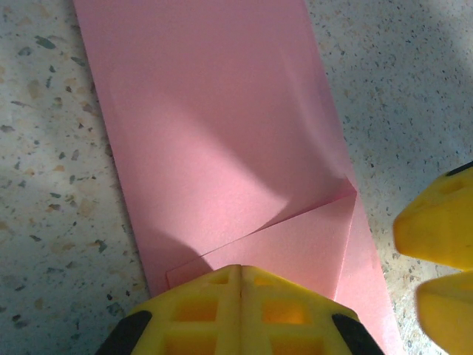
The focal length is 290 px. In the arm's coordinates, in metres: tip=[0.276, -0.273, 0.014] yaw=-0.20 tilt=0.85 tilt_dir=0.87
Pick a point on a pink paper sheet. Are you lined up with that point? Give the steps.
Pink paper sheet: at (224, 129)
Where the gripper would land if it went straight down: (234, 281)
Offset right in the picture ≈ -0.006 m
Offset up in the picture ≈ 0.053 m
Picture right, in the arm's axes = (cos(yaw), sin(yaw)) = (cos(-0.20), sin(-0.20)) = (0.980, -0.199)
Picture up, in the arm's axes = (-sin(yaw), cos(yaw)) = (0.199, 0.980)
Move = offset right · picture right + offset up · picture up = -0.006 · (0.980, -0.199) + 0.053 · (0.199, 0.980) = (0.005, 0.053) m
Goal = tip + move = (0.276, -0.273) + (0.005, 0.053) = (0.281, -0.220) m
Length of the move = √(0.005² + 0.053²) = 0.053 m
Lined up (within 0.02 m)? 0.053 ≥ 0.02, so no
